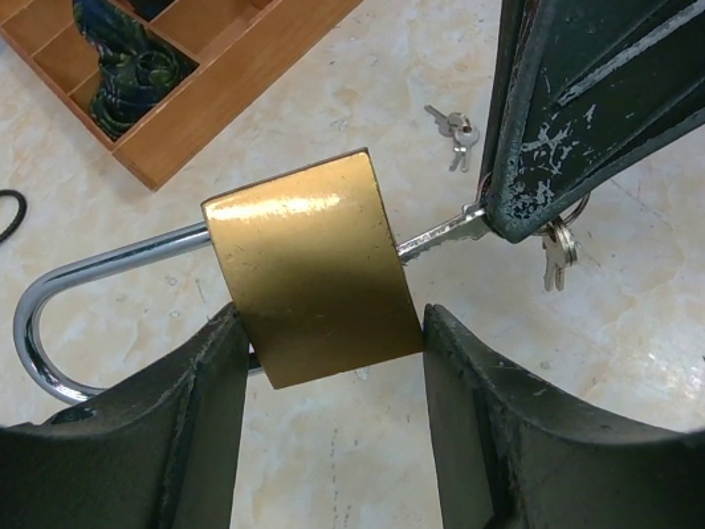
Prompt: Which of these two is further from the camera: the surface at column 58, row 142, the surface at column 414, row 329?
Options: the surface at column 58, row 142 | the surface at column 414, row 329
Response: the surface at column 58, row 142

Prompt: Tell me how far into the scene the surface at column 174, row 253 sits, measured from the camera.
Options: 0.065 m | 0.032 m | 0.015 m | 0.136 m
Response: 0.136 m

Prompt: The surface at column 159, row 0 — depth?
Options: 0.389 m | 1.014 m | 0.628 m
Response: 0.389 m

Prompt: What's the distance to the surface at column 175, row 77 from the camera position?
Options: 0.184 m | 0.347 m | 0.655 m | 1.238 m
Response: 0.347 m

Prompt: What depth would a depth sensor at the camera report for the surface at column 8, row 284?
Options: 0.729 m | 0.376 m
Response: 0.376 m

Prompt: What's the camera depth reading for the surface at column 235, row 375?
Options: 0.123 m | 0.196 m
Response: 0.123 m

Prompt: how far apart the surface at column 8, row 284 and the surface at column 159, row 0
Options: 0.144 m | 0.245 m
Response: 0.245 m

